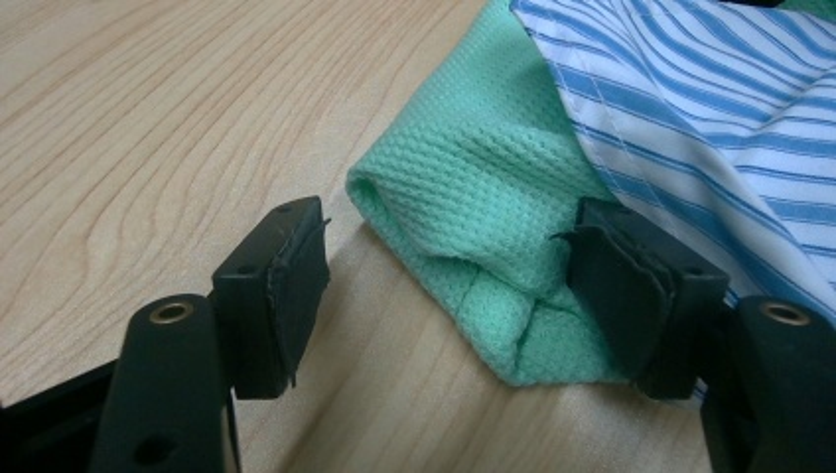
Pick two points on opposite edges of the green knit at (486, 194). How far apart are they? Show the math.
True size ≈ 7.8 cm
Opposite edges: (421, 87), (600, 382)
Size in the image = √((600 − 421)² + (382 − 87)²) = 345 px
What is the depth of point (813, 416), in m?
0.049
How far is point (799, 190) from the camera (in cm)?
9.9
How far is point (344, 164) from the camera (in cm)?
12.2
